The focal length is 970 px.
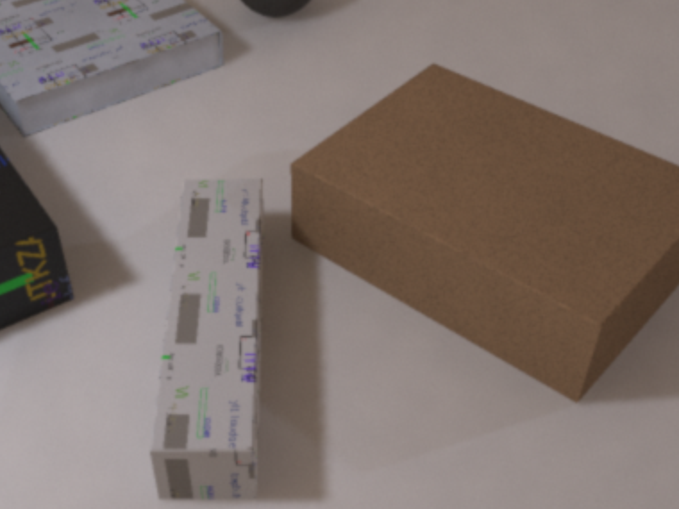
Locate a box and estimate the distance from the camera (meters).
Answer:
[504, 222], 0.477 meters

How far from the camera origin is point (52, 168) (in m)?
0.590

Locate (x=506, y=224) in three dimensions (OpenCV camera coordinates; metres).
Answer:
(0.080, -0.014, 0.476)

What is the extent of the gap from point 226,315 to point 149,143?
19.9 cm

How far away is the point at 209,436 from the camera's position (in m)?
0.400

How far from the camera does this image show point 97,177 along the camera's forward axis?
0.584 m

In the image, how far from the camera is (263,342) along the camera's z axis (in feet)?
1.604

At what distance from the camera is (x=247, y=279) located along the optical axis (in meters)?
0.469

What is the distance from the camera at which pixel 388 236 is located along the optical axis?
49.0cm

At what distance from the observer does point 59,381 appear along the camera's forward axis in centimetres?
46.6

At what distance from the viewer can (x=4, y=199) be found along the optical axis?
48.6cm

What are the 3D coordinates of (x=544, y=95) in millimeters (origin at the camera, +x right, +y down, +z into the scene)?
(134, -105, 657)
